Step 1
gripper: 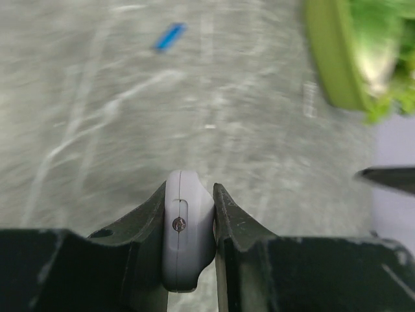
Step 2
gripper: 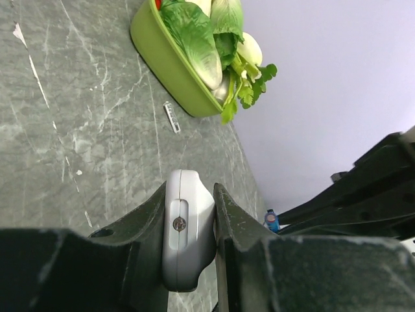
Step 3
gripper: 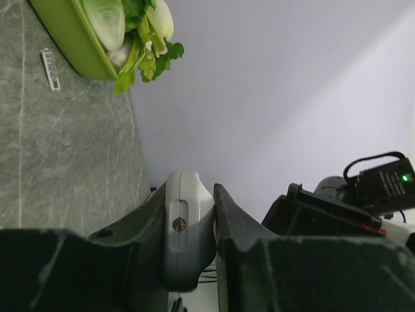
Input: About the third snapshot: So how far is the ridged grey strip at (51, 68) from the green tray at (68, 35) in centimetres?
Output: 5.7 cm
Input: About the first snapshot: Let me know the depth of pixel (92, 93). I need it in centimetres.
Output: 22.7 cm
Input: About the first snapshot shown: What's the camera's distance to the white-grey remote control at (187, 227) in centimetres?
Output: 9.9 cm
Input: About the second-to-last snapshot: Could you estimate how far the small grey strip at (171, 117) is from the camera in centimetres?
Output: 47.9 cm
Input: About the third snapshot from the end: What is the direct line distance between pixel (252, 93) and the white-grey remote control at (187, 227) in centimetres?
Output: 29.9 cm
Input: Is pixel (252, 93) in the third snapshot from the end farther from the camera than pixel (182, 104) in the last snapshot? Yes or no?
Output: no
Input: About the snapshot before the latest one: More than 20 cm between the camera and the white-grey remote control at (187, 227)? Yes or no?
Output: no
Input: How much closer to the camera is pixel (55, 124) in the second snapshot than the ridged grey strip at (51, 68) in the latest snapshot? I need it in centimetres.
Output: 11.6 cm
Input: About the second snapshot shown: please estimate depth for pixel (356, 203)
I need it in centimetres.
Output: 20.2 cm
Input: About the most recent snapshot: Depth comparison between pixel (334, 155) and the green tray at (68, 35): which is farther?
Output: pixel (334, 155)
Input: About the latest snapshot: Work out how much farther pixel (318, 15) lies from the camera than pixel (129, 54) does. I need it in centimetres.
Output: 24.6 cm
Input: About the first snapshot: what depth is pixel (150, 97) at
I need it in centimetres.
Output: 26.2 cm
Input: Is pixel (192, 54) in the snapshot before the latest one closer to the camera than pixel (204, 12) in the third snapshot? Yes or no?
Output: yes
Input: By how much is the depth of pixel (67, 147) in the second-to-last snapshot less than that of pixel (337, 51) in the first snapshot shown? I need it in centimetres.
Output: 13.1 cm
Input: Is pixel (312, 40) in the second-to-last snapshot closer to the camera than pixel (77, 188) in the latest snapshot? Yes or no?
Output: no
